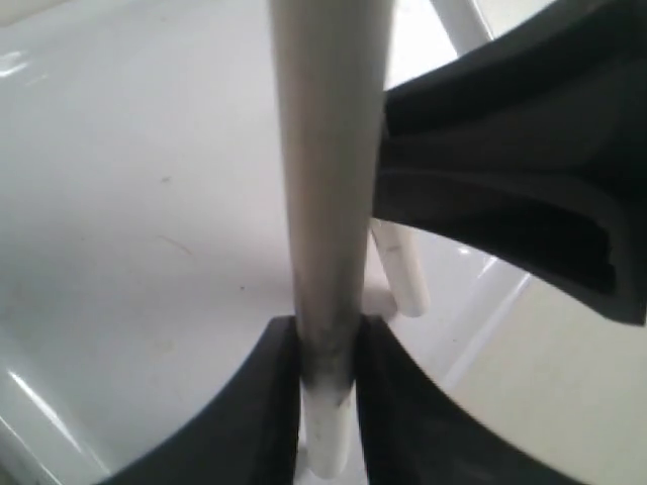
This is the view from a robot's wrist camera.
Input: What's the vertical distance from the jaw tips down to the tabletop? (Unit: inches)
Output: about 2.6 inches
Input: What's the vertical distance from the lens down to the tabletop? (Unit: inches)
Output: about 6.7 inches
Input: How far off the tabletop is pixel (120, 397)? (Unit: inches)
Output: about 0.0 inches
